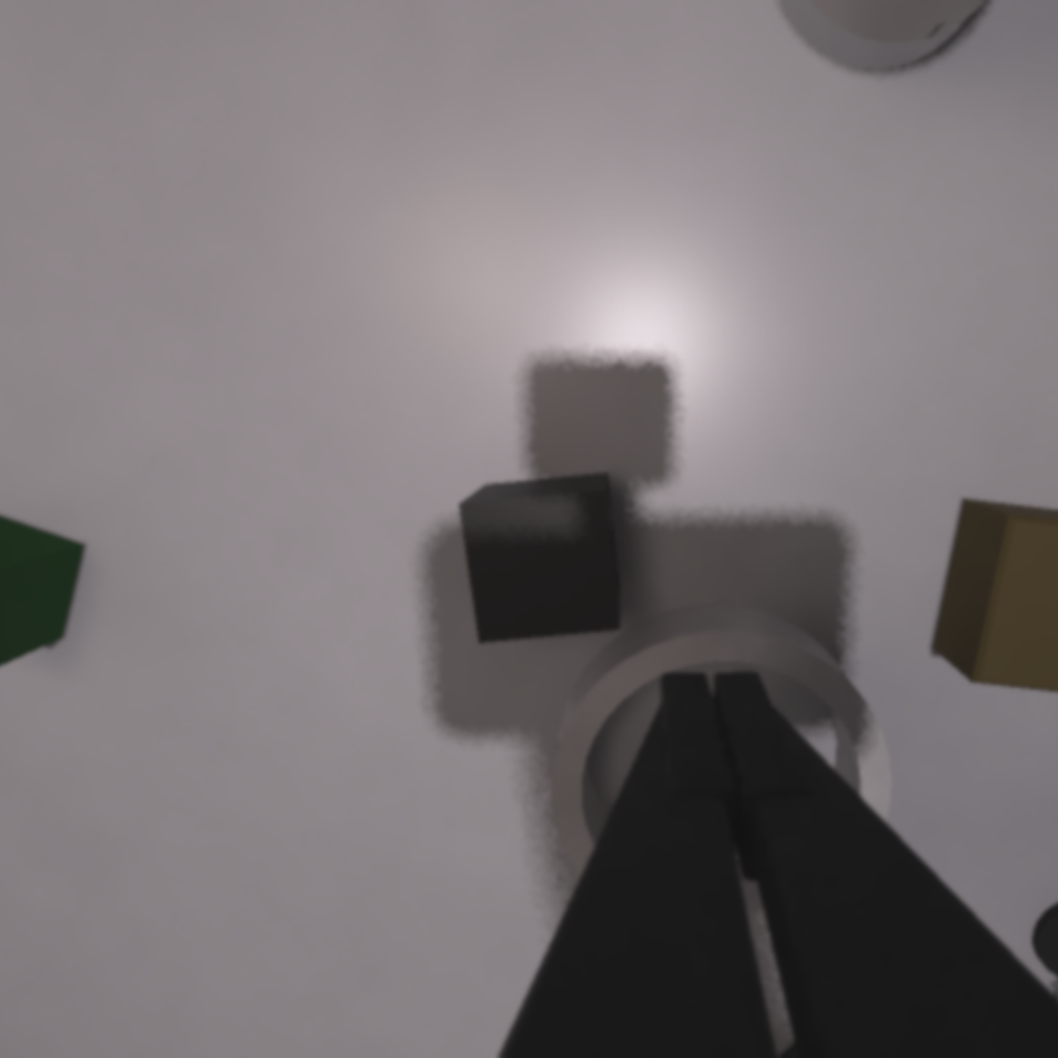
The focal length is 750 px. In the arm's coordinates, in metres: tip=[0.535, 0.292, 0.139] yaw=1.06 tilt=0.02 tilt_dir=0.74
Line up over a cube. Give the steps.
Cube: pixel (543, 558)
Where the gripper would land: (668, 547)
Error right in the image ≈ -0.032 m
Error up in the image ≈ 0.006 m
Image right, in the arm's axes = (cos(yaw), sin(yaw)) = (cos(1.06), sin(1.06)) = (0.489, 0.872)
Image up, in the arm's axes = (-sin(yaw), cos(yaw)) = (-0.872, 0.489)
Move = error right × image right + error up × image up = -0.032 × (0.489, 0.872) + 0.006 × (-0.872, 0.489) = (-0.021, -0.025) m
New position = tip + move = (0.535, 0.292) + (-0.021, -0.025) = (0.514, 0.267) m
Length of the move = √((-0.021)² + (-0.025)²) = 0.033 m
Lined up already (within 0.02 m)? 0.033 ≥ 0.02, so no
